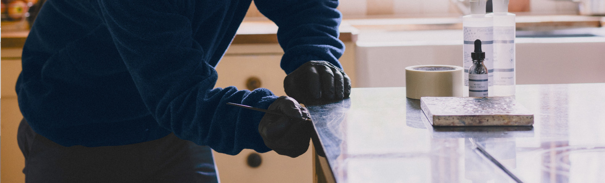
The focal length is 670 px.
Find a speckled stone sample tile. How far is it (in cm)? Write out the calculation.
Location: (475, 111)
Edge pixels: (420, 107), (533, 115)
Size in the image = sqrt((533 - 420)^2 + (115 - 107)^2) = 113 px
True size: about 16.7 cm
Distance = focal length * true size / size in the image = 670 * 16.7 / 113 = 99.0 cm
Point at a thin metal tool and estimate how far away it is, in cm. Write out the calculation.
Location: (261, 110)
Edge pixels: (227, 102), (310, 120)
Size in the image = sqrt((310 - 227)^2 + (120 - 102)^2) = 85 px
True size: about 12.8 cm
Distance = focal length * true size / size in the image = 670 * 12.8 / 85 = 100.9 cm
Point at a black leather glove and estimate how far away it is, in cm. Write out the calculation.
Location: (317, 83)
Edge pixels: (284, 83), (350, 82)
Size in the image = sqrt((350 - 284)^2 + (83 - 82)^2) = 66 px
True size: about 11.8 cm
Distance = focal length * true size / size in the image = 670 * 11.8 / 66 = 119.8 cm
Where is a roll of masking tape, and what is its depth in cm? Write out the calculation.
Location: (434, 81)
Edge pixels: (405, 82), (463, 78)
Size in the image = sqrt((463 - 405)^2 + (82 - 78)^2) = 58 px
True size: about 10.4 cm
Distance = focal length * true size / size in the image = 670 * 10.4 / 58 = 120.1 cm
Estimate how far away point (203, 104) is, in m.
1.040
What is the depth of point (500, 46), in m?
1.207
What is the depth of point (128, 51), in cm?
109.3
